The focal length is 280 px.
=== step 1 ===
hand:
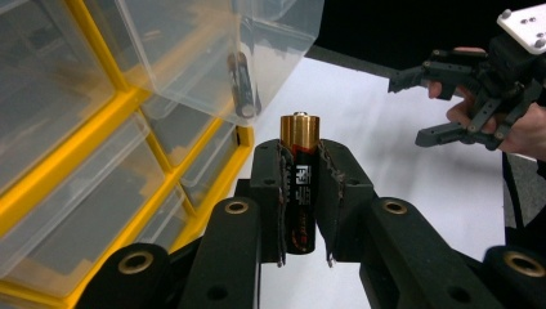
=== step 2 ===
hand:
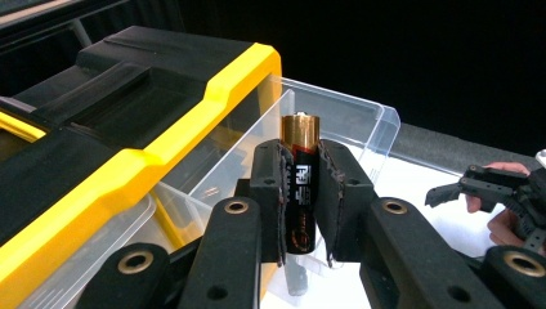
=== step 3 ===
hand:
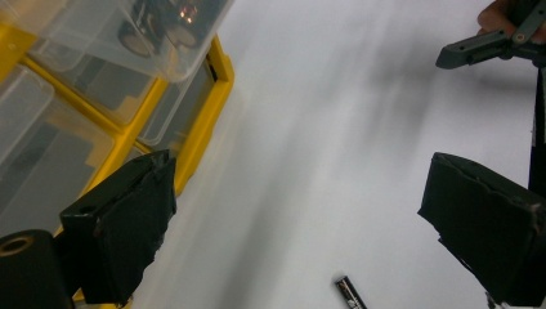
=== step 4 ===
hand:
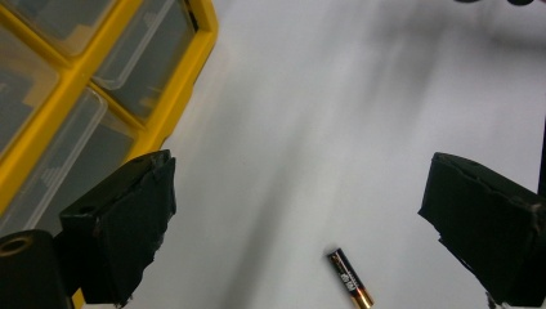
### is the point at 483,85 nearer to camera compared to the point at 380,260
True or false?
false

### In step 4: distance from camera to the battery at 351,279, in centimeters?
22.2

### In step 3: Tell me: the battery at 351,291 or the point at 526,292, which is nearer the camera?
point at 526,292

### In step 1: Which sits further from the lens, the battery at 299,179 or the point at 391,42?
point at 391,42

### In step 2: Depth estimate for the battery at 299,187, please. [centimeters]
9.3

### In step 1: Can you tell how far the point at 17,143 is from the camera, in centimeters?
13.6

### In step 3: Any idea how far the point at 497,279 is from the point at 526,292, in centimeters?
0.5

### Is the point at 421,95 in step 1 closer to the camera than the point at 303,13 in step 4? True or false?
false

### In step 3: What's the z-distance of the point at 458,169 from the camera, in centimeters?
7.8

